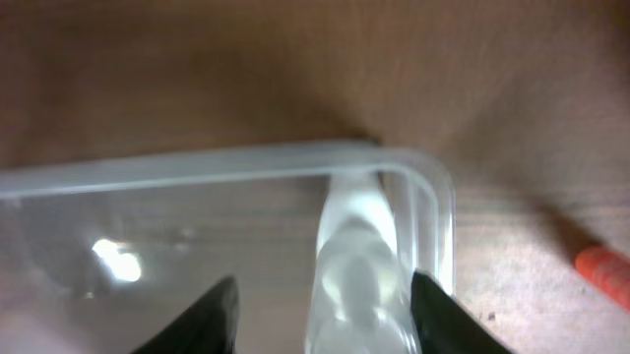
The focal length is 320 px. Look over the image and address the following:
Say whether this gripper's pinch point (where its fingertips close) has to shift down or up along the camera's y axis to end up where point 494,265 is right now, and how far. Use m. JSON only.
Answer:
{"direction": "down", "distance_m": 0.031}

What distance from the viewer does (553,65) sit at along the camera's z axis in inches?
7.55

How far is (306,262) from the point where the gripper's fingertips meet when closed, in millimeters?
152

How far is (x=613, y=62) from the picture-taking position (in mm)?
188

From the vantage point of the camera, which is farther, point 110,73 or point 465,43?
point 110,73

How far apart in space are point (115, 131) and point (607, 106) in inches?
12.84

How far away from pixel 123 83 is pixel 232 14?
0.09m

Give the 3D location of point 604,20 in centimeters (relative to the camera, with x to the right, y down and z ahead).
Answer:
(16.9, -9.0, 18.3)

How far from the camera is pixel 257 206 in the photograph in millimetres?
234

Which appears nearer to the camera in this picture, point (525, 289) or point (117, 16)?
point (117, 16)

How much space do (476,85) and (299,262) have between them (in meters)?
0.17

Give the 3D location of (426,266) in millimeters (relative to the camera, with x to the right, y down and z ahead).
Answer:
(85, 67, 236)

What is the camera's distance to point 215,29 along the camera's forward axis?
0.669 feet

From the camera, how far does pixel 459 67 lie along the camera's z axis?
19.7 centimetres

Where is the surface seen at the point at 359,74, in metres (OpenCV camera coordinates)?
(0.030, -0.065, 0.203)

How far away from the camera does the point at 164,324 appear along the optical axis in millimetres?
272

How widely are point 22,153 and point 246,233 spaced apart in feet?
0.60

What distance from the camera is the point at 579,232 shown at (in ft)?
0.71

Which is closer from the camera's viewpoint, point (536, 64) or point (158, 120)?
point (536, 64)

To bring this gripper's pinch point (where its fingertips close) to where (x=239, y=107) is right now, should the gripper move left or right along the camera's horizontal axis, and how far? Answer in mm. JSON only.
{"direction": "left", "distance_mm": 49}

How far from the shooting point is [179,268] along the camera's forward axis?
0.838 ft

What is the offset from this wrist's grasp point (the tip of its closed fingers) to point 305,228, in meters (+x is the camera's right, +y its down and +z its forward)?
(-0.005, 0.004, 0.141)

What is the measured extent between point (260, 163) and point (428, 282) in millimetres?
159

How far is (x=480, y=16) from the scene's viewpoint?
18.8cm

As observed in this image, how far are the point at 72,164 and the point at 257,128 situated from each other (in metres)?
0.15
